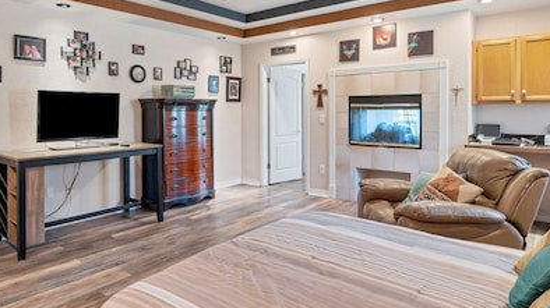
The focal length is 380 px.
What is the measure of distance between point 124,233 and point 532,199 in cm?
355

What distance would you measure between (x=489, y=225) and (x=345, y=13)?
320 cm

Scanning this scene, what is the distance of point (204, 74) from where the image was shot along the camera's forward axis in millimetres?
5812

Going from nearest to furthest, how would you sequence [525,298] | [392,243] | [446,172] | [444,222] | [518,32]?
[525,298]
[392,243]
[444,222]
[446,172]
[518,32]

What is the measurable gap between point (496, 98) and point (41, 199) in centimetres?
497

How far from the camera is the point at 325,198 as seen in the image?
5741 mm

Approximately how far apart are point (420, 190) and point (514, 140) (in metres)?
2.06

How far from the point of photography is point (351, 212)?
16.4ft

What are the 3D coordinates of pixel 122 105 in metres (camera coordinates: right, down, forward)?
(-1.97, -0.63, 4.72)

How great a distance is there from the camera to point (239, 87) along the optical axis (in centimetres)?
644

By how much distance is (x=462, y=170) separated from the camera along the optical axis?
11.0 feet

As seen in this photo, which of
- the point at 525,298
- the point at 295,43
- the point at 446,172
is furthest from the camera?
the point at 295,43

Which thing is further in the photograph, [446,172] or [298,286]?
[446,172]

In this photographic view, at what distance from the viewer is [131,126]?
192 inches

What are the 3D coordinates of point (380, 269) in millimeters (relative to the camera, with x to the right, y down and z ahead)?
(425, 468, 1685)

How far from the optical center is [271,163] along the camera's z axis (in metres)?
6.57

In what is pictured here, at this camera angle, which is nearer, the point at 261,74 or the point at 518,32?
the point at 518,32

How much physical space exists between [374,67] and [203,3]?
7.98 feet

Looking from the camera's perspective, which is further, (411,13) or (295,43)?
(295,43)

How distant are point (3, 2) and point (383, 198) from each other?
4.10 metres

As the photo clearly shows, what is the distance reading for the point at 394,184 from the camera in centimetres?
352

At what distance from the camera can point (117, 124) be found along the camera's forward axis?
456 centimetres

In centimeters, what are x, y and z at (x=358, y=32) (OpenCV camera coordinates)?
(113, -169, 527)
